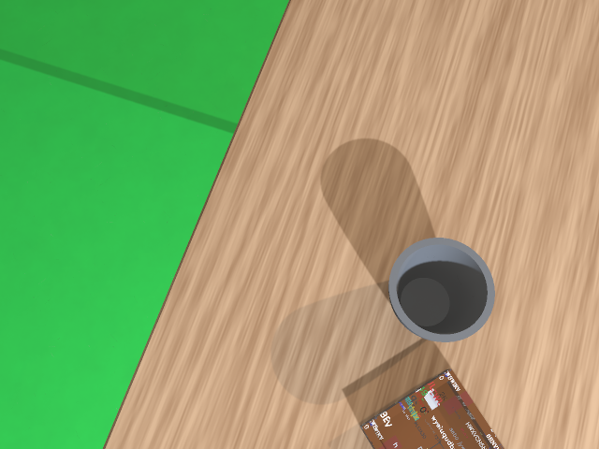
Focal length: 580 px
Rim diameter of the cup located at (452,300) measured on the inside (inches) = 1.9
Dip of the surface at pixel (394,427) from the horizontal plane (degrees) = 0
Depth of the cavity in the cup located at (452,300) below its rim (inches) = 1.7
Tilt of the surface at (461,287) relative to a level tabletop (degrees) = 76
